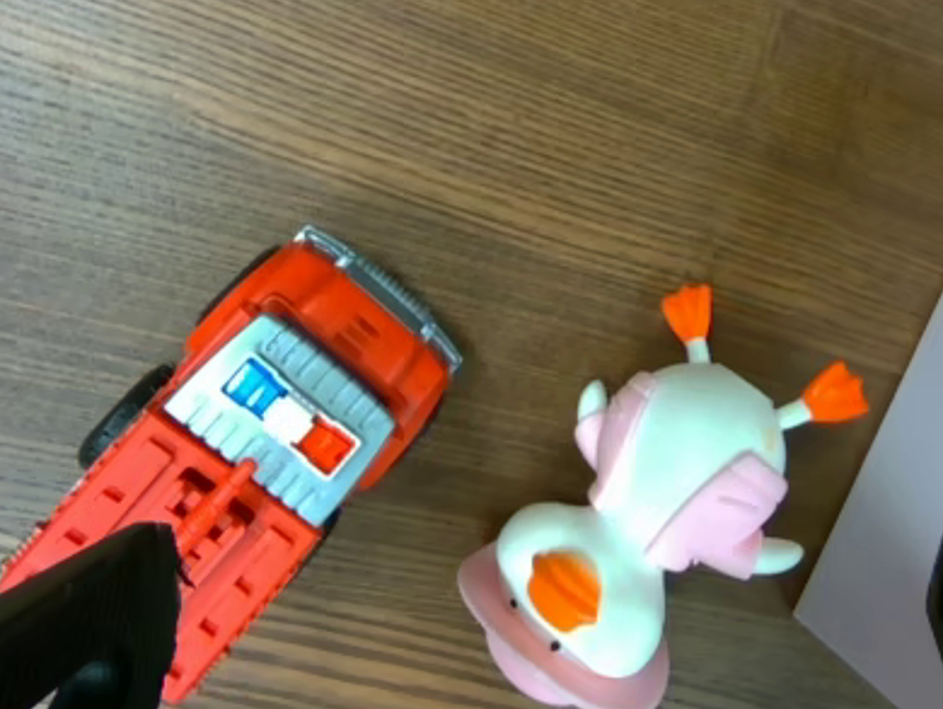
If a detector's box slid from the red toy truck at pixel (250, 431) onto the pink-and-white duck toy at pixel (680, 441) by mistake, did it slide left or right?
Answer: right
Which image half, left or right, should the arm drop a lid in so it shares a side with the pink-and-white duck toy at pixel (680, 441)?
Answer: right
